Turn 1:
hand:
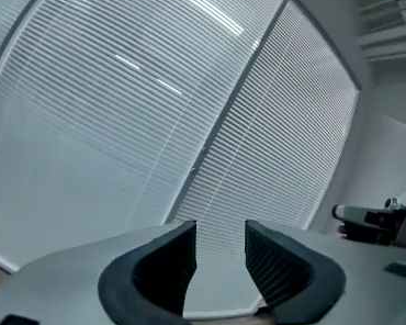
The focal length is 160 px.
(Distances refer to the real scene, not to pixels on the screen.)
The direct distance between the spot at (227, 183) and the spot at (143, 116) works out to 54.7 cm.
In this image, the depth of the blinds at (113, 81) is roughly 63.4 cm.
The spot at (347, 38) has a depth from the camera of 91.8 cm.
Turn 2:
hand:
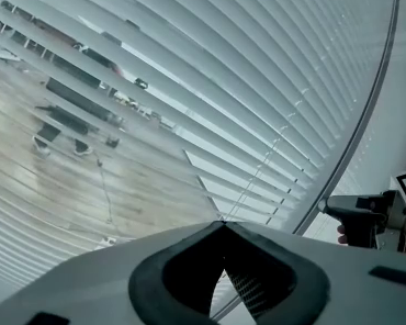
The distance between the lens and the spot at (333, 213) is 24.1 cm.
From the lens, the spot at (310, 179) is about 26.7 cm away.
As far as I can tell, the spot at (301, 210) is 28.2 cm from the camera.
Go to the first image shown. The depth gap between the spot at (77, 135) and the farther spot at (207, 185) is 22.3 cm.
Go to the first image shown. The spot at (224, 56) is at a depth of 73.7 cm.
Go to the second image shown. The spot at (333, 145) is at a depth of 25.4 cm.
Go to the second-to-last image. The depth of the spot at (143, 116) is 70.8 cm.
